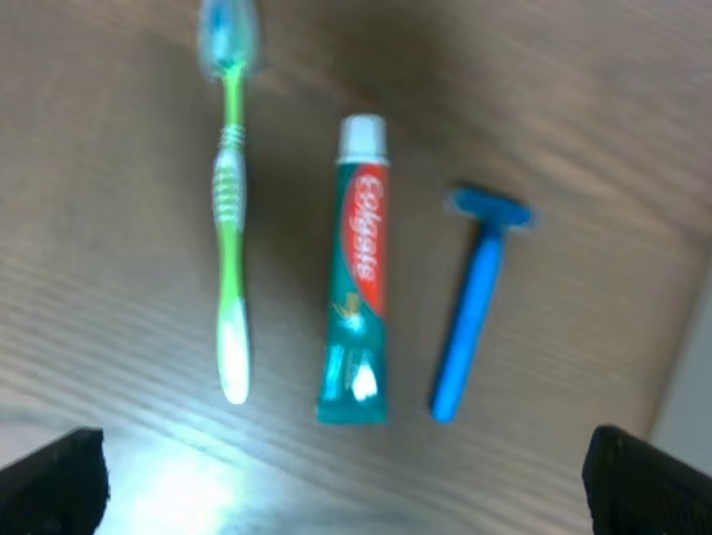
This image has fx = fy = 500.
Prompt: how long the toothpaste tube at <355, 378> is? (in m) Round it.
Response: Probably 0.15 meters.

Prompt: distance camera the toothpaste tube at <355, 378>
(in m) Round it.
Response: The depth is 0.24 meters.

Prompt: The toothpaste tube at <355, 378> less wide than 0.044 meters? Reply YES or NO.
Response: YES

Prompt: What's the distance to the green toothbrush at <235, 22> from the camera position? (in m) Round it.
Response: It's roughly 0.23 meters from the lens.

